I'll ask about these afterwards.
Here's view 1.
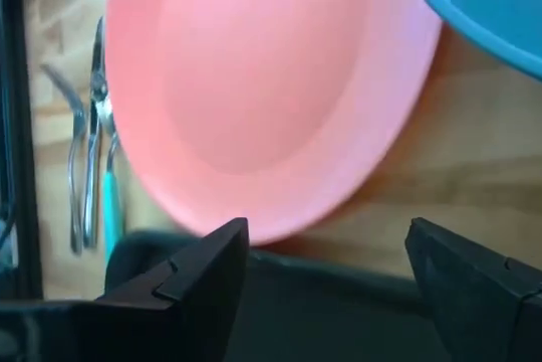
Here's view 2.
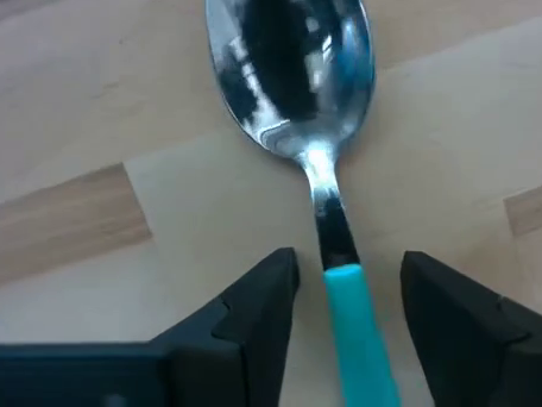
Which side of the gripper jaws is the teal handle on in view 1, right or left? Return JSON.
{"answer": "left"}

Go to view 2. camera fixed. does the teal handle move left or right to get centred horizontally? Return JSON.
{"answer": "left"}

